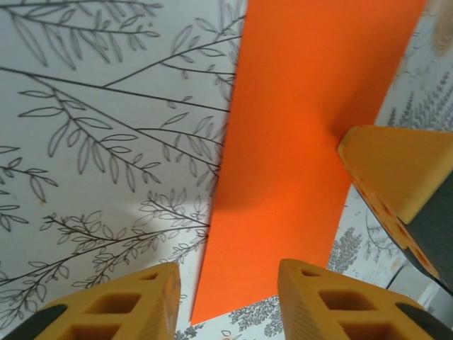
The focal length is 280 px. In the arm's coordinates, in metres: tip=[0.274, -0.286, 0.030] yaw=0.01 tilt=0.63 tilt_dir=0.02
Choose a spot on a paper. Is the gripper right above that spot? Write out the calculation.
Paper: pixel (297, 142)
Spot straight below the gripper: (198, 242)
Gap right in the image ≈ 0.050 m
Gap up in the image ≈ 0.030 m
Image right, in the arm's axes = (cos(yaw), sin(yaw)) = (cos(0.01), sin(0.01)) = (1.000, 0.010)
Image up, in the arm's axes = (-sin(yaw), cos(yaw)) = (-0.010, 1.000)
Move = gap right × image right + gap up × image up = 0.050 × (1.000, 0.010) + 0.030 × (-0.010, 1.000) = (0.050, 0.030) m
New position = tip + move = (0.274, -0.286) + (0.050, 0.030) = (0.324, -0.256) m
Distance to move = √(0.050² + 0.030²) = 0.058 m
Lined up (within 0.02 m)? 0.058 ≥ 0.02, so no
